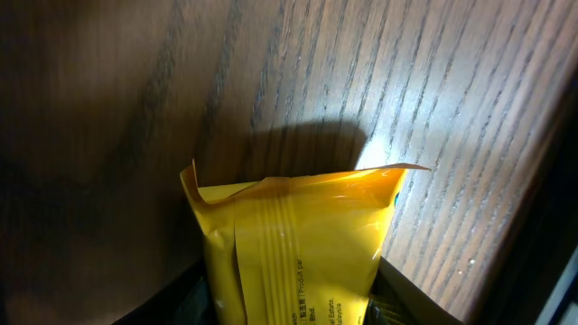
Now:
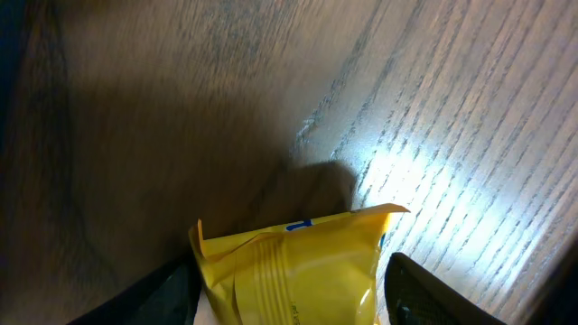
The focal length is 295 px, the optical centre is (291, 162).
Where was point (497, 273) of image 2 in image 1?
[496, 101]
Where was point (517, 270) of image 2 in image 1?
[520, 93]
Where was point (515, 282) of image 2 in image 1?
[520, 109]
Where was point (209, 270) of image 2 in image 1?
moved
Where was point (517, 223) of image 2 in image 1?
[512, 28]
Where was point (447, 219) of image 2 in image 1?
[419, 36]
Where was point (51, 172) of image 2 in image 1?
out of view
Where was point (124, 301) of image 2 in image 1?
on the gripper
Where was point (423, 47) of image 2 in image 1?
out of view
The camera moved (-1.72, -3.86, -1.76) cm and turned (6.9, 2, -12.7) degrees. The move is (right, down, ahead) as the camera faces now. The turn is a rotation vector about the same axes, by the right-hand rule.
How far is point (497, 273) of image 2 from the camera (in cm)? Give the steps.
Same point in image 1: (496, 101)
Lens distortion: small
Without the rotation = (496, 101) rotated by (-6.9, -2, 12.7) degrees = (484, 182)
Shift in y = 182 - 273 = -91 px
Pixels from centre = 182 - 162 = 20 px
Depth = (focal length × move down - pixels from centre × move ahead) / shift = (295 × (-3.86) - 20 × (-1.76)) / (-91) = (-1138.7 - (-35.2)) / (-91) = -1103.5 / (-91) = 12.1 cm
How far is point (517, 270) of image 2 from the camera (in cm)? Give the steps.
Same point in image 1: (520, 93)
Lens distortion: small
Without the rotation = (520, 93) rotated by (-6.9, -2, 12.7) degrees = (507, 179)
Shift in y = 179 - 270 = -91 px
Pixels from centre = 179 - 162 = 17 px
Depth = (focal length × move down - pixels from centre × move ahead) / shift = (295 × (-3.86) - 17 × (-1.76)) / (-91) = (-1138.7 - (-29.92)) / (-91) = -1108.78 / (-91) = 12.2 cm
